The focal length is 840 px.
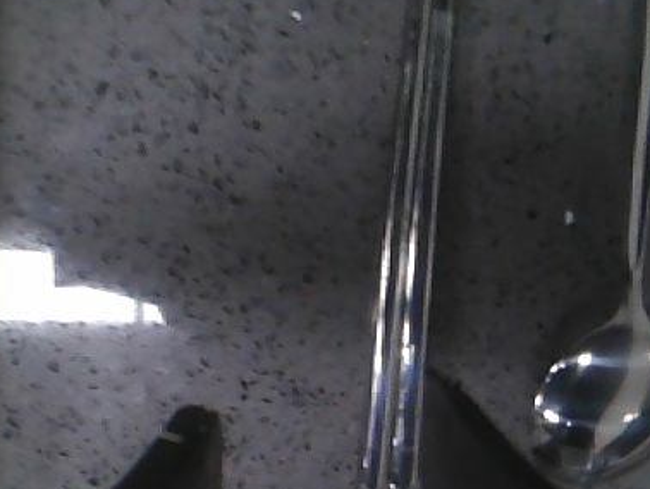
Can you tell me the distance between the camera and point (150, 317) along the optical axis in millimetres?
196

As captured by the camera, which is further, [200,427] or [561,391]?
[561,391]

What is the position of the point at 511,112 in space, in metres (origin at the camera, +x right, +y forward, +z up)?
(0.043, 0.197, 0.031)

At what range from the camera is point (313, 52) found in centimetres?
19.0

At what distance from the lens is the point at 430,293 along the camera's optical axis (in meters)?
0.202

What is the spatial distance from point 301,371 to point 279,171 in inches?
1.89

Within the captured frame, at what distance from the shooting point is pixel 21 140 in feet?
0.613

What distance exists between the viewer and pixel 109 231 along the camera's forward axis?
7.57 inches

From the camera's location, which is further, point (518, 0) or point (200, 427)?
point (518, 0)

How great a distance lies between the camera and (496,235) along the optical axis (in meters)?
0.201

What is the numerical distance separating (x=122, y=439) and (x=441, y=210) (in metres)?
0.093

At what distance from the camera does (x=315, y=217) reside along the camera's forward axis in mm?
197

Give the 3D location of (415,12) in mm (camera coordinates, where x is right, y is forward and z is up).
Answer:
(20, 191, 52)

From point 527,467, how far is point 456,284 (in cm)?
11.2

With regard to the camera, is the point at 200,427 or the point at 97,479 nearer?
the point at 200,427

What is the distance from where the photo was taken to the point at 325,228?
19.7 cm

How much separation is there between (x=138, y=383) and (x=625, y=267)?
11.9cm

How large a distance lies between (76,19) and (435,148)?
0.278ft

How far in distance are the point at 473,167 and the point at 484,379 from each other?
0.169ft

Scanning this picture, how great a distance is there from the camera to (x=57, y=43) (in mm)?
184

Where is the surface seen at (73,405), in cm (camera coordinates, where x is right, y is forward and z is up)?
(-5.9, 19.8, -3.8)
